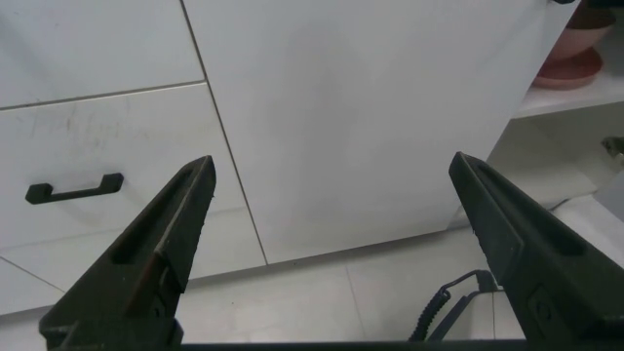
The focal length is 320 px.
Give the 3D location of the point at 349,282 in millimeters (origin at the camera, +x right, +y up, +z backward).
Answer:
(89, -231, -729)

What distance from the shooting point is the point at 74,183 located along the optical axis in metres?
0.37

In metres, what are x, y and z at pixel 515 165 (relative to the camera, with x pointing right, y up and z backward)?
(0.491, 0.039, -0.756)

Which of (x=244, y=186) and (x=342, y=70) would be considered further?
(x=244, y=186)

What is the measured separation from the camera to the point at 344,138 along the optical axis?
1.322 feet

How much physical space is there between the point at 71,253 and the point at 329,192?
406 mm

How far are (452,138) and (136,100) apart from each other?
39.8cm

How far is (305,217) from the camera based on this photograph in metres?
0.53

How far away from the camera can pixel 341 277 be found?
736 mm

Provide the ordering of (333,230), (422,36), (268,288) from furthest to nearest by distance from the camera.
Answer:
(268,288)
(333,230)
(422,36)

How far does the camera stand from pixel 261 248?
1.909 feet

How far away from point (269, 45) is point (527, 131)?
80.5 cm

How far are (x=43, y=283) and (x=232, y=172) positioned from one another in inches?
16.58

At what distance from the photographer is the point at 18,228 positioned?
16.30 inches

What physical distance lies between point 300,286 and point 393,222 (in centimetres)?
26.6

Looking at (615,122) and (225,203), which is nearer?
(225,203)

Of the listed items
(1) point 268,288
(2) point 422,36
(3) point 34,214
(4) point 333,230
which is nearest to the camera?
(2) point 422,36

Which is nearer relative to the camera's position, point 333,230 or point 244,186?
point 244,186

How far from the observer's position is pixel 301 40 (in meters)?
0.29

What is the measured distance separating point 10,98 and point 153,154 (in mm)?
128

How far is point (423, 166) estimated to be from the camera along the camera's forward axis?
0.49 metres

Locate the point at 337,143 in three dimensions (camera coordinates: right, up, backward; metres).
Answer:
(0.035, 0.047, -0.407)

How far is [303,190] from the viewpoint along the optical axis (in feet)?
1.54
